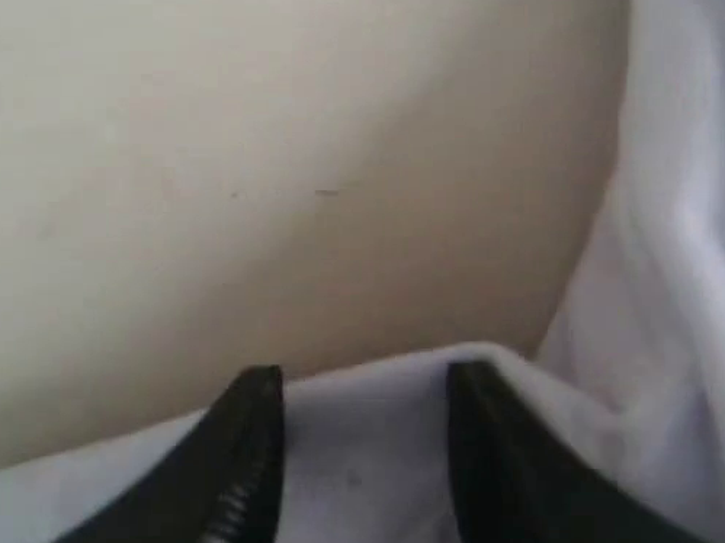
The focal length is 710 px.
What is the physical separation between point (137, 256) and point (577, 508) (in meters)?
0.089

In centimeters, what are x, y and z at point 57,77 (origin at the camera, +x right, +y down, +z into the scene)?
(-5.2, -3.3, 12.0)

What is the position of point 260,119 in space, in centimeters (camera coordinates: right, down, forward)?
(-1.8, -2.7, 12.6)

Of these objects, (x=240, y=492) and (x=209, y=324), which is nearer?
(x=240, y=492)

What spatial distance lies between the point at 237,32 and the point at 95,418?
0.079m

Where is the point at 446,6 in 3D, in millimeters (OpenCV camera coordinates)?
(15, -47, 124)

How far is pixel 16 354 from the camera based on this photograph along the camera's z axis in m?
0.136

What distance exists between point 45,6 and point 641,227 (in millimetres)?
103

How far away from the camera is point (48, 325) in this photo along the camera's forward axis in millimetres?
135

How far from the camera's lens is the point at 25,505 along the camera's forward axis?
0.419ft

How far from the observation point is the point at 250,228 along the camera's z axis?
133 mm

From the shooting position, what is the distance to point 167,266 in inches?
5.26

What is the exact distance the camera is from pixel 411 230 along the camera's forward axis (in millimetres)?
137

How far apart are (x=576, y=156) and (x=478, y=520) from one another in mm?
68

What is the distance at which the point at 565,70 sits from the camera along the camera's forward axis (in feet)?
0.427

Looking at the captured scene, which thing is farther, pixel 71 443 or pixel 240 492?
pixel 71 443

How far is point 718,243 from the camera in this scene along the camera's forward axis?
107 millimetres

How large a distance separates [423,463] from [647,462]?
0.040 metres

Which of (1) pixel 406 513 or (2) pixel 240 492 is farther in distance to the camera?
(1) pixel 406 513

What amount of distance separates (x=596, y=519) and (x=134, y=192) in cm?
9.3

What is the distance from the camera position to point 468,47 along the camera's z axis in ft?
0.415
